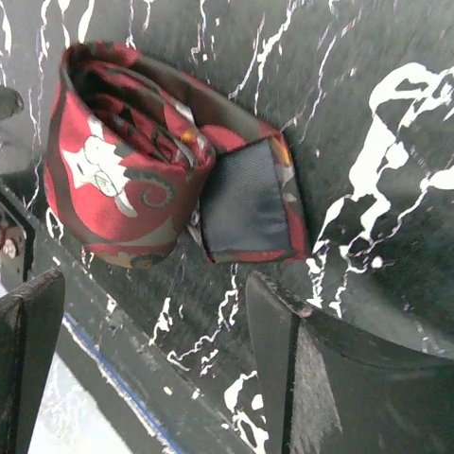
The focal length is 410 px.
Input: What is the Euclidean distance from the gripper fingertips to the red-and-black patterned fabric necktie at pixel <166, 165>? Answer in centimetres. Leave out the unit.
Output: 4.9
